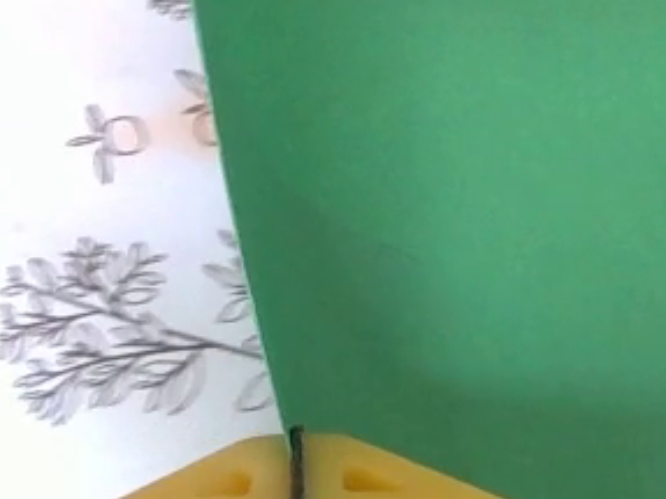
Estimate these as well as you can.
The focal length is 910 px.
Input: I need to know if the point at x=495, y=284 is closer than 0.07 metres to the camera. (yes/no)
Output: no
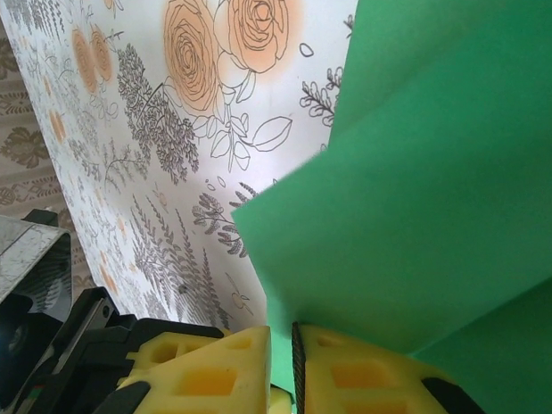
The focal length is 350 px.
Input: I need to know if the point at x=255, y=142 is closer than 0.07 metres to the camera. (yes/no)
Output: no
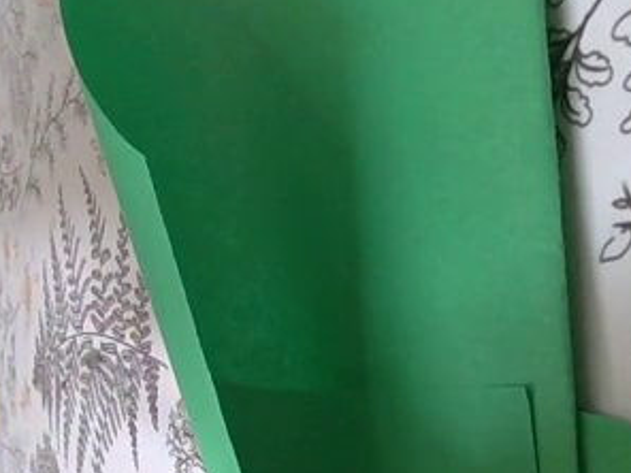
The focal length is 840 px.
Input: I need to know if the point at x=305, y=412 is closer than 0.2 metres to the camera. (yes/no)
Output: yes
